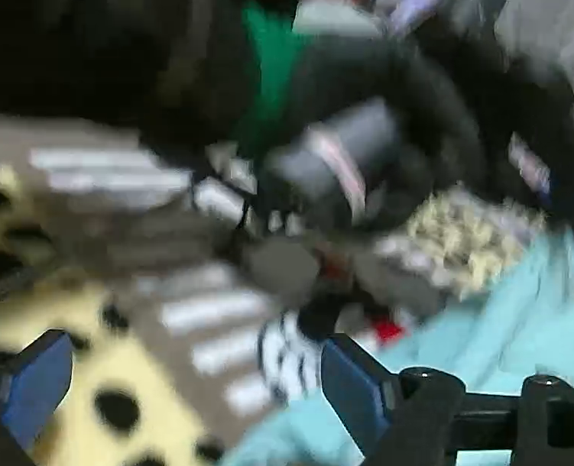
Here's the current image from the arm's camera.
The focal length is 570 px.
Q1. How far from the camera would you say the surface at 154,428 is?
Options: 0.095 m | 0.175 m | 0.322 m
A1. 0.175 m

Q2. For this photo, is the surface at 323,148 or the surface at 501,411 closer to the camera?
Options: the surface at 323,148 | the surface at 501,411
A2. the surface at 501,411

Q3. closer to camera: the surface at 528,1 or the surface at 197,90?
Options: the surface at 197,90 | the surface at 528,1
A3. the surface at 197,90

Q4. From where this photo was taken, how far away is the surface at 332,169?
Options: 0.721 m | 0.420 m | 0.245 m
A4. 0.245 m

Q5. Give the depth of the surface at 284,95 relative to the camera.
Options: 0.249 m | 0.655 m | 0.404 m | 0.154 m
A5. 0.249 m

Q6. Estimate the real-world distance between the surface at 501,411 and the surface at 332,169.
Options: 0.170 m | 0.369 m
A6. 0.170 m

